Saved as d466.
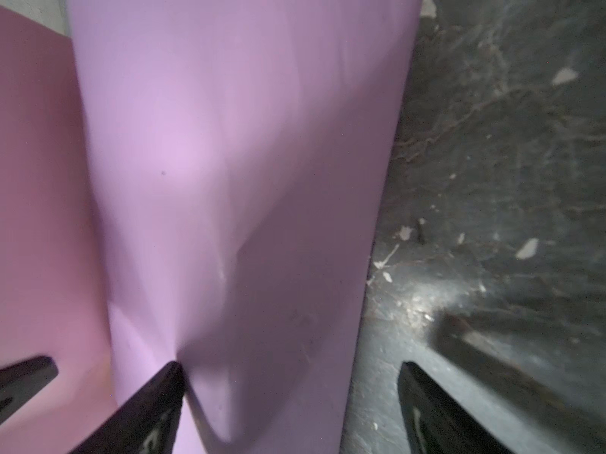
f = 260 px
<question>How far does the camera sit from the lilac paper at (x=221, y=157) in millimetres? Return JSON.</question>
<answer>{"value_mm": 58}</answer>
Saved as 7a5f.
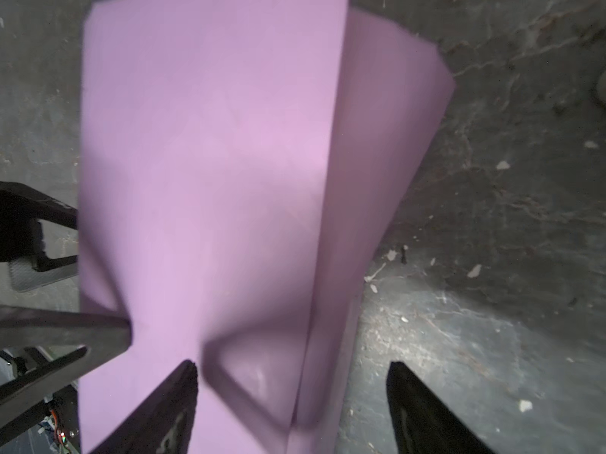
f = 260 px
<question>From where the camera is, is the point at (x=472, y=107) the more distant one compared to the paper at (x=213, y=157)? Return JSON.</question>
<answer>{"value": true}</answer>
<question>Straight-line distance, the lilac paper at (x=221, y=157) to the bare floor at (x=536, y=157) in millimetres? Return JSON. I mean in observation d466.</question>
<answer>{"value_mm": 88}</answer>
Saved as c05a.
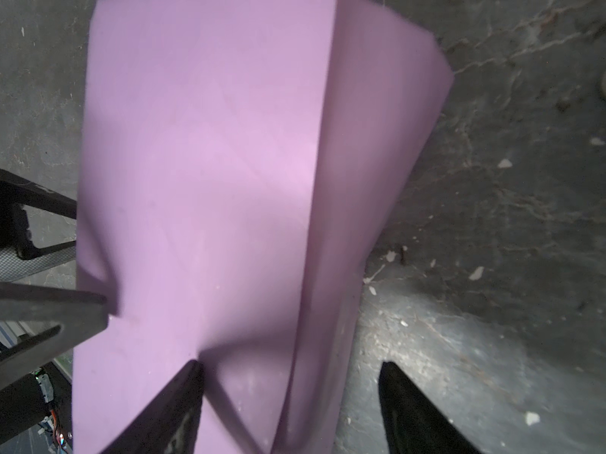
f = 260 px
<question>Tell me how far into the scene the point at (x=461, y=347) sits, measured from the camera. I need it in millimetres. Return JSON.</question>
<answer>{"value_mm": 123}</answer>
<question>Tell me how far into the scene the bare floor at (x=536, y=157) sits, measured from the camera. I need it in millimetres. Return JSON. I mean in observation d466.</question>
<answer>{"value_mm": 76}</answer>
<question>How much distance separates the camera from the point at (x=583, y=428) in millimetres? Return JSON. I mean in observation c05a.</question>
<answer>{"value_mm": 107}</answer>
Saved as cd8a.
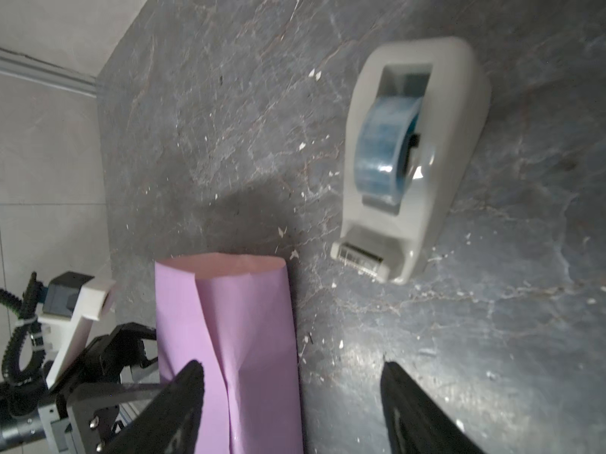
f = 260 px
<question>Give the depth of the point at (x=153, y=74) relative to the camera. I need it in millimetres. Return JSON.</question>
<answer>{"value_mm": 387}</answer>
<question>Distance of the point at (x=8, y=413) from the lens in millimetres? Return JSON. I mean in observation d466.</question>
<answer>{"value_mm": 107}</answer>
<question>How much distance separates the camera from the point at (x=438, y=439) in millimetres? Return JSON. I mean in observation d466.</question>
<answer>{"value_mm": 71}</answer>
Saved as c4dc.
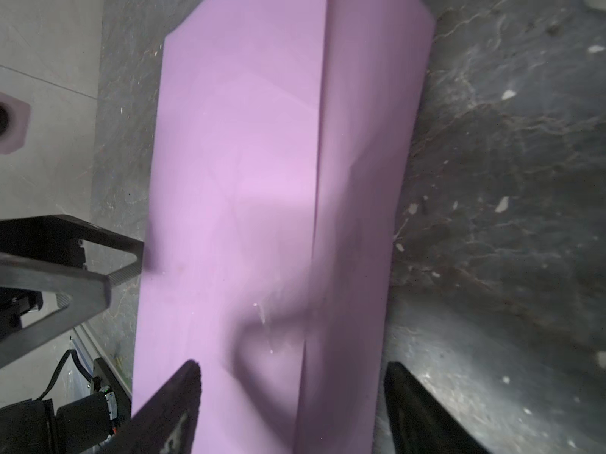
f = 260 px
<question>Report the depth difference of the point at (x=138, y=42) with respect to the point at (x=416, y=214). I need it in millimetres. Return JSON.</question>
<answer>{"value_mm": 231}</answer>
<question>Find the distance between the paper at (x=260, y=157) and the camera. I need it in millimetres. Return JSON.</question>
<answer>{"value_mm": 93}</answer>
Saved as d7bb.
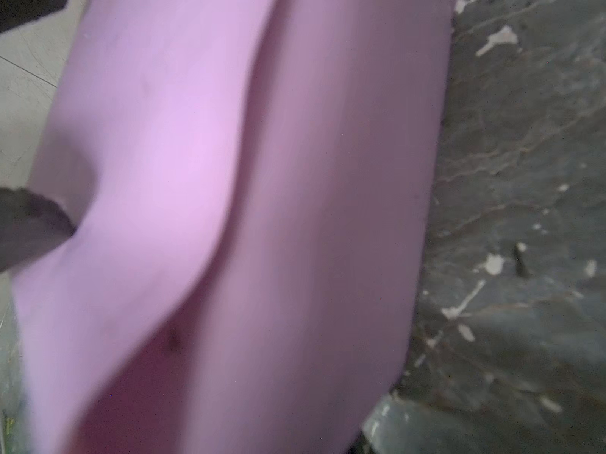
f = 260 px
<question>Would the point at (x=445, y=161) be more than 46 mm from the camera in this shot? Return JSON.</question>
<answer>{"value": true}</answer>
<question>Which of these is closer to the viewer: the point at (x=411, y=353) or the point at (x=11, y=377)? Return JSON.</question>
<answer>{"value": "point at (x=411, y=353)"}</answer>
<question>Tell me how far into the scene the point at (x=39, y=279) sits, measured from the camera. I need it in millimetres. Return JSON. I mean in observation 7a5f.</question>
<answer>{"value_mm": 166}</answer>
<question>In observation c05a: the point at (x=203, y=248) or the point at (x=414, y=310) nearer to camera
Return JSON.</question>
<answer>{"value": "point at (x=203, y=248)"}</answer>
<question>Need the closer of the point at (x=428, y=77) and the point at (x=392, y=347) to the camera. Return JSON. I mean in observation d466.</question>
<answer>{"value": "point at (x=428, y=77)"}</answer>
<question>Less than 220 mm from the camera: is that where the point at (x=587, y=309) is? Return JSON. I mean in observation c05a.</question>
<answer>{"value": true}</answer>
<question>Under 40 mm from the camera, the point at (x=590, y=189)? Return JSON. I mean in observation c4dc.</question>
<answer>{"value": false}</answer>
